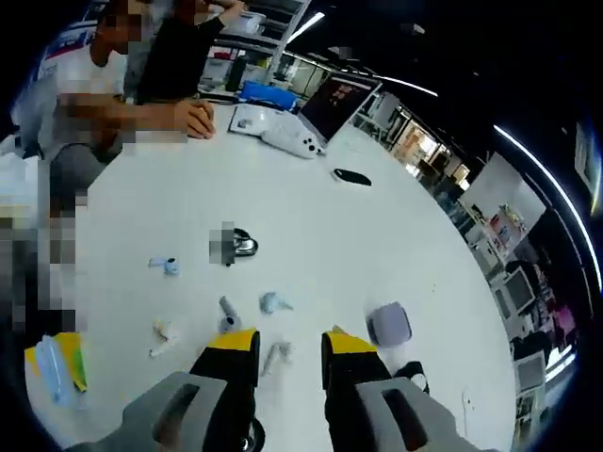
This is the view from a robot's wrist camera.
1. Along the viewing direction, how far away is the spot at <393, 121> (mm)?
about 4462 millimeters
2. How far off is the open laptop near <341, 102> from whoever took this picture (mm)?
about 451 millimeters
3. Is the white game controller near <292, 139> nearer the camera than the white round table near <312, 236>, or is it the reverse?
the white round table
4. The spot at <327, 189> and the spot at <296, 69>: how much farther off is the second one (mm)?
about 3766 millimeters
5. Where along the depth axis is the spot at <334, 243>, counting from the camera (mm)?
about 269 millimeters
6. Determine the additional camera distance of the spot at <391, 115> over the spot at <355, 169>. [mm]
about 3876 millimeters
